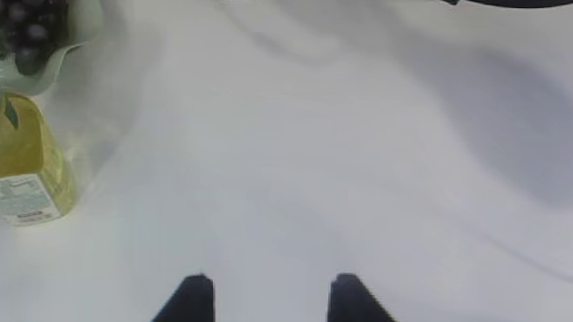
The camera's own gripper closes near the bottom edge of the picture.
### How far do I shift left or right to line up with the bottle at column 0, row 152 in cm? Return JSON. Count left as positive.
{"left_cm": 16.5}

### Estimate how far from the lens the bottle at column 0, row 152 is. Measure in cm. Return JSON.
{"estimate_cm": 35.8}

